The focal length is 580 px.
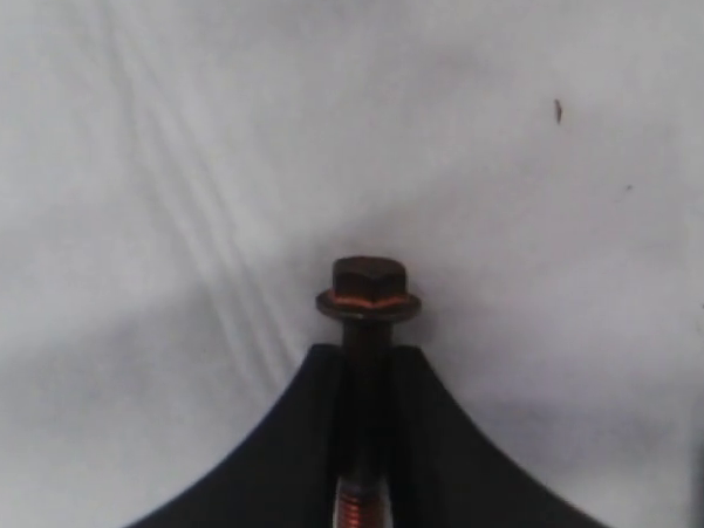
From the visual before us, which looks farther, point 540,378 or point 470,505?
point 540,378

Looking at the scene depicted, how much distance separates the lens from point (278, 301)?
0.122 m

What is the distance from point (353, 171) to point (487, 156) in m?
0.029

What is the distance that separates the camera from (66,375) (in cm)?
12.2

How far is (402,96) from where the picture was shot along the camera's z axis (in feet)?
0.387

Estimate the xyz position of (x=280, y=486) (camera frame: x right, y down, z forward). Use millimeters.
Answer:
(-8, 26, 70)

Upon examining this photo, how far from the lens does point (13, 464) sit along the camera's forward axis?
0.123 metres

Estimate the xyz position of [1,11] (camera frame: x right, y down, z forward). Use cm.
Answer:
(-6.7, -4.9, 11.1)

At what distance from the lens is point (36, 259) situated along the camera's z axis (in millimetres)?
118

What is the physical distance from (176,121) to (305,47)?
0.098 ft

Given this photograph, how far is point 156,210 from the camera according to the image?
0.118 metres

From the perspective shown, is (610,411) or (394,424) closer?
(394,424)

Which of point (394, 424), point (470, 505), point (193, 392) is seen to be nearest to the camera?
point (470, 505)

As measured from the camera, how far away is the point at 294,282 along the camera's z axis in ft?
0.400

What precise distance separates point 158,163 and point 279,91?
0.028 m

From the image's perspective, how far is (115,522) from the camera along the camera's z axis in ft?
0.416

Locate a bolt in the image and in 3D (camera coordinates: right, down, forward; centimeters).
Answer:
(367, 295), at (0.3, 0.6, 10.4)
